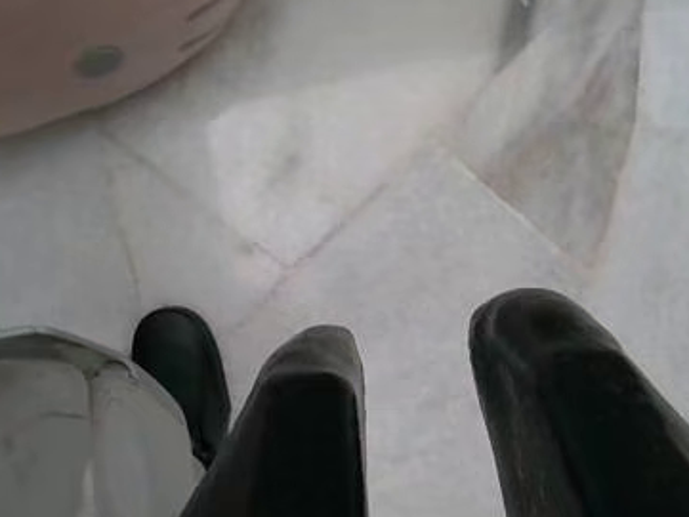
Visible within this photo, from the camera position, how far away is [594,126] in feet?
2.07

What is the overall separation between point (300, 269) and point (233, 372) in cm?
10.0

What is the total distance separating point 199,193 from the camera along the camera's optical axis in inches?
24.42

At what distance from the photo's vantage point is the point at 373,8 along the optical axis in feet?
2.05

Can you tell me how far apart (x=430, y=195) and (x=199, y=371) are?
0.23 meters

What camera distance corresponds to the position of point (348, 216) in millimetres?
621

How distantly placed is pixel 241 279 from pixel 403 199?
0.15m

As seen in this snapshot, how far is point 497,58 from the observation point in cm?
62.9

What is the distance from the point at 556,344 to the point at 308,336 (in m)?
0.03

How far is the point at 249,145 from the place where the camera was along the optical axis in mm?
621

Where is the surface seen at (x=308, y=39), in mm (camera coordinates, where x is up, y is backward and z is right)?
(173, -623, -30)

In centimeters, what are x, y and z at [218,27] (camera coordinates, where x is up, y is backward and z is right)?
(16.5, -56.2, -9.1)

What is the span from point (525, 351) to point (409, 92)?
1.848ft

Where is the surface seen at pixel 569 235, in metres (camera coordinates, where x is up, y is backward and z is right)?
(0.018, -0.625, 0.181)

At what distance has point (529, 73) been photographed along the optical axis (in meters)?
0.63

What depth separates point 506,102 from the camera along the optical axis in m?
0.63

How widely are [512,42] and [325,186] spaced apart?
18.9 cm

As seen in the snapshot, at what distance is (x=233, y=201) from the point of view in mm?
621
